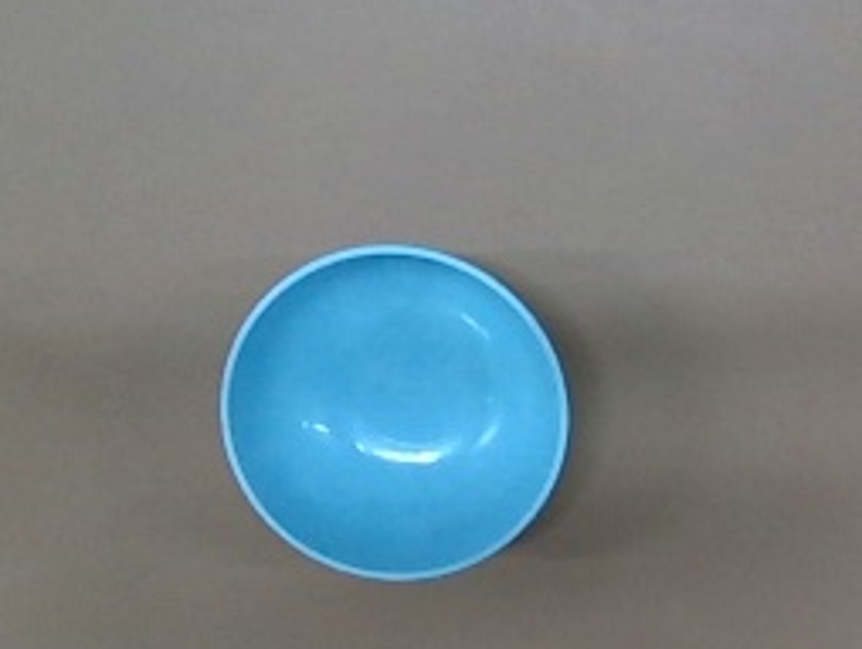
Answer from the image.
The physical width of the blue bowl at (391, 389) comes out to 0.138 metres.
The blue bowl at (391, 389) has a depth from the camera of 0.559 metres.
